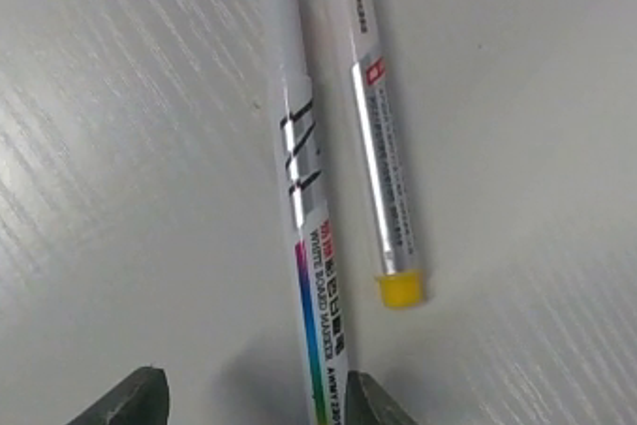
**In a mirrored, selfie-style preview of this shot, which way from the white pen near (290, 87) is the yellow cap near (403, 286): left or right?**
Left.

**Suppose a straight sweep across the picture passes the white pen near (290, 87) and then the yellow cap near (403, 286). Does it end on the left or right side?**
Right.

